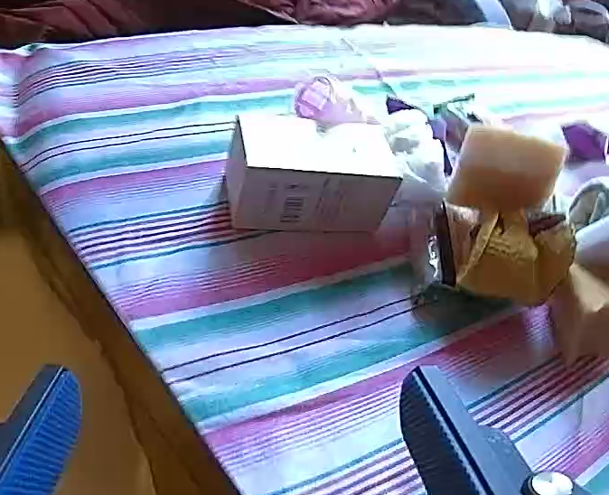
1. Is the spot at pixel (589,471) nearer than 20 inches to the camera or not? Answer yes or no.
yes
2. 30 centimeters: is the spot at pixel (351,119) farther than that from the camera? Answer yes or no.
yes
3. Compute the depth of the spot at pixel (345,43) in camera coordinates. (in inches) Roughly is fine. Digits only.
21
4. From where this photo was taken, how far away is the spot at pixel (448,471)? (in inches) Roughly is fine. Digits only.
3
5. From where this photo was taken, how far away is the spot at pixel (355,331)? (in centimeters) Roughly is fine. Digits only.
31
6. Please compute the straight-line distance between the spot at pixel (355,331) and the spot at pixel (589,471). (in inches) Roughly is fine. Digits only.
7
